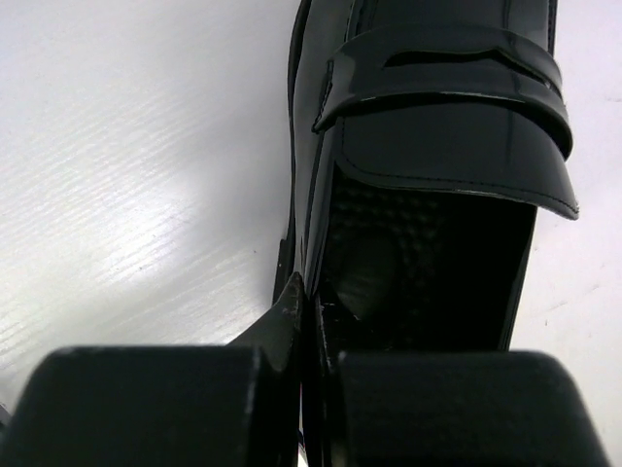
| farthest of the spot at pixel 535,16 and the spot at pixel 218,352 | spot at pixel 535,16 |
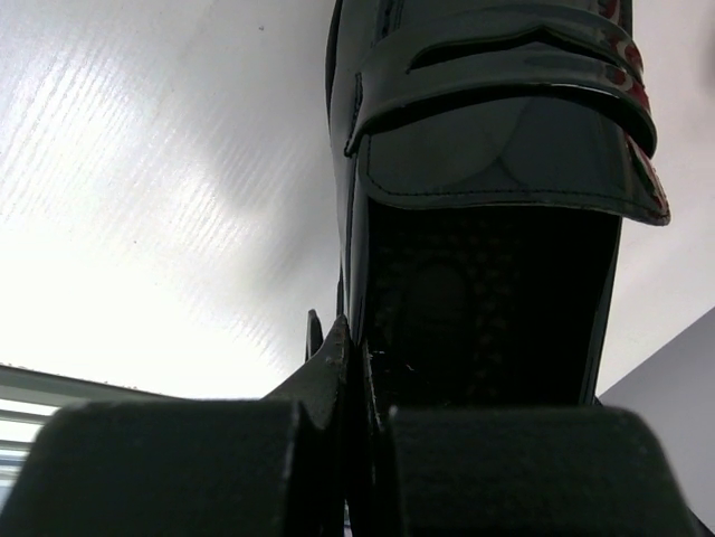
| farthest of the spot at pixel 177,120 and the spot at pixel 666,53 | spot at pixel 666,53 |
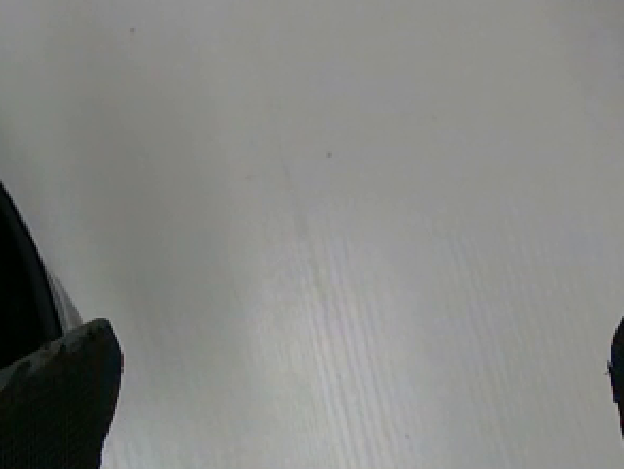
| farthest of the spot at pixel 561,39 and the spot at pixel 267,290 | spot at pixel 561,39 |
